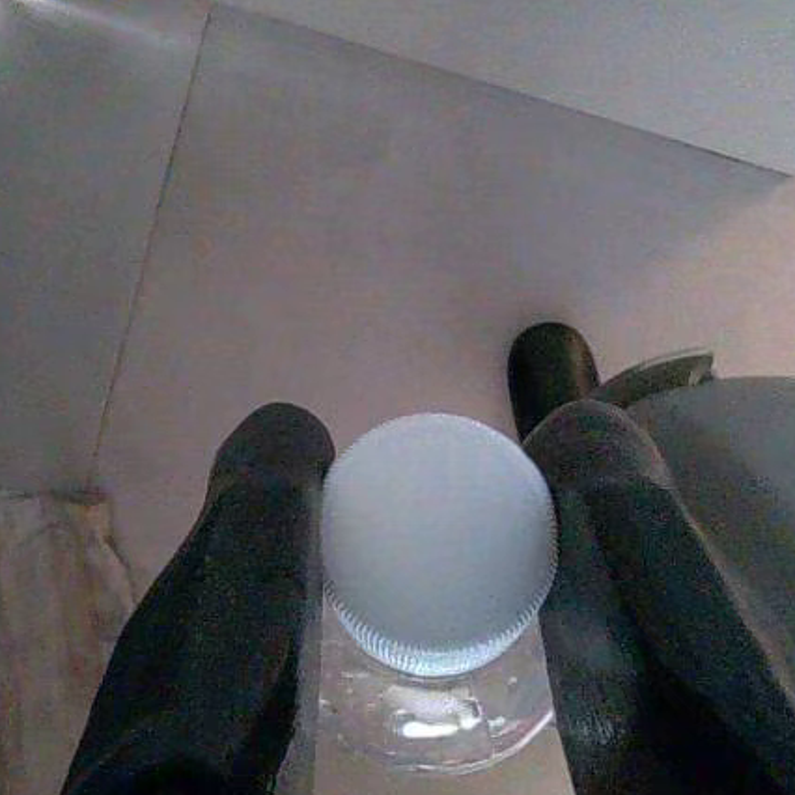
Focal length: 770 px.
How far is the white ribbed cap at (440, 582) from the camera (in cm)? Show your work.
Actual span ≈ 3.0 cm
Endpoints: (431, 414), (446, 675)
Span in the image = √((446 - 431)² + (675 - 414)²) = 261 px
Depth = focal length · actual span / span in the image = 770 · 3.0 / 261 = 8.9 cm
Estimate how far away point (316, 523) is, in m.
0.081
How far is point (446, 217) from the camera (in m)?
0.599
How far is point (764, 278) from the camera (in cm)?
58.4
